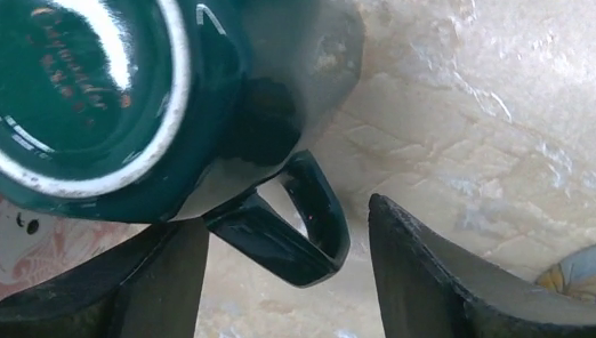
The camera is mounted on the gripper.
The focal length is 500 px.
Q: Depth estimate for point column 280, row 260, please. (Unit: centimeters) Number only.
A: 13.7
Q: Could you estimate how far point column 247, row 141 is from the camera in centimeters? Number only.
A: 8.8
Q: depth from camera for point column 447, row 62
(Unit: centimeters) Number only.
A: 17.3
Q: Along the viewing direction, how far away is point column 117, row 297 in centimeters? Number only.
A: 7.6
